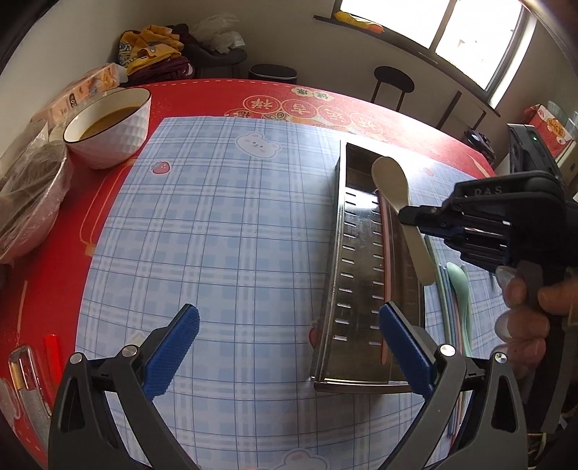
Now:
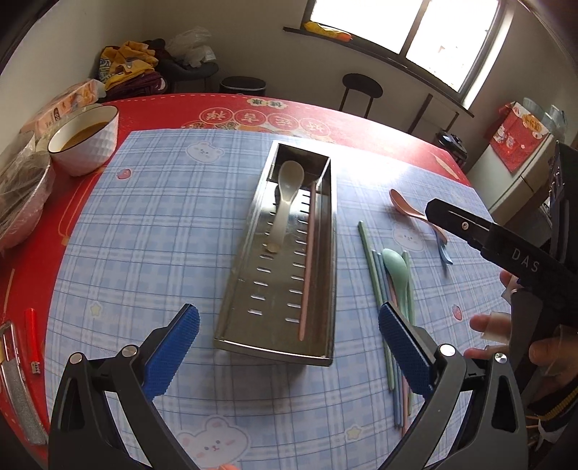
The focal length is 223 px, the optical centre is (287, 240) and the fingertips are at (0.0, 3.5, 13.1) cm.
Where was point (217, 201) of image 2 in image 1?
[284, 206]
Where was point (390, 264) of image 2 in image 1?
[454, 278]
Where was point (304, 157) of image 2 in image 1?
[372, 159]
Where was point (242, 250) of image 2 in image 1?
[331, 267]
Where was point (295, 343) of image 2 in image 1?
[378, 368]
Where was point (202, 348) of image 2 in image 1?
[283, 383]
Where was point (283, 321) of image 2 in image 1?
[367, 345]
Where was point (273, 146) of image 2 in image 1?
[341, 145]
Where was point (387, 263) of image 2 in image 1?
[452, 277]
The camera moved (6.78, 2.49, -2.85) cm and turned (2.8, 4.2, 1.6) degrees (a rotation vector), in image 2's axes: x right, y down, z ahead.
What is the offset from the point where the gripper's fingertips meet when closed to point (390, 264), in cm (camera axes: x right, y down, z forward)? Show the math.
In image 1: (454, 278)
Lens distortion: too large to triangulate
Depth: about 26.4 cm
Right of the camera: about 13.3 cm
Down from the camera: about 3.1 cm
Offset = (right, down, depth) - fingertips = (13.3, 3.1, 26.4) - (0.0, 3.5, 13.1) = (13.3, -0.4, 13.3) cm
If I closed now, would that point be between the fingertips? no
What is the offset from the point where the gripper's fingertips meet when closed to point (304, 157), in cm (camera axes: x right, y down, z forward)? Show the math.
In image 1: (372, 159)
Lens distortion: too large to triangulate
Depth: about 32.3 cm
Right of the camera: about 2.7 cm
Down from the camera: about -12.6 cm
Offset = (right, down, depth) - fingertips = (2.7, -12.6, 32.3) - (0.0, 3.5, 13.1) = (2.7, -16.1, 19.2) cm
If I closed now, would that point be between the fingertips? no
